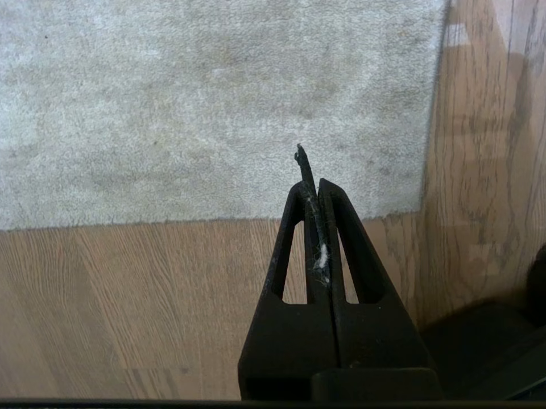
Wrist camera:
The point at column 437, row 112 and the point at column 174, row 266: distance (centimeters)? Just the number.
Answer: 41.3
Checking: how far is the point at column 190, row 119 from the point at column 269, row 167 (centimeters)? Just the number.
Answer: 11.2
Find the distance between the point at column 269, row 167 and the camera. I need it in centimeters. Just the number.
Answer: 46.1
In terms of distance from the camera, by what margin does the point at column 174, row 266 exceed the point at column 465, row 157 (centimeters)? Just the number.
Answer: 9.1
